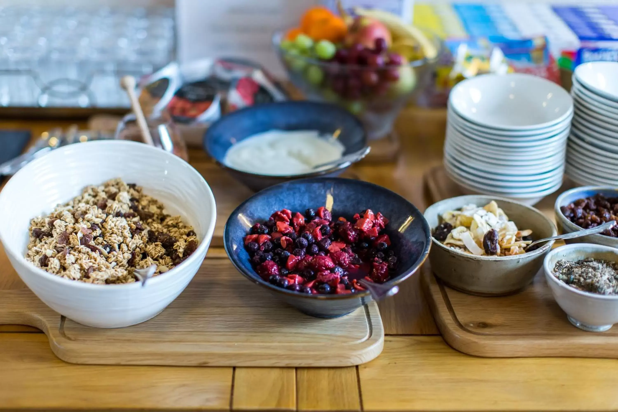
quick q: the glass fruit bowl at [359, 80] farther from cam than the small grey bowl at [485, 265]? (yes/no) yes
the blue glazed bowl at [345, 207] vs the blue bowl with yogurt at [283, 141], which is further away That's the blue bowl with yogurt.
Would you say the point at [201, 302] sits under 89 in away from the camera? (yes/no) yes
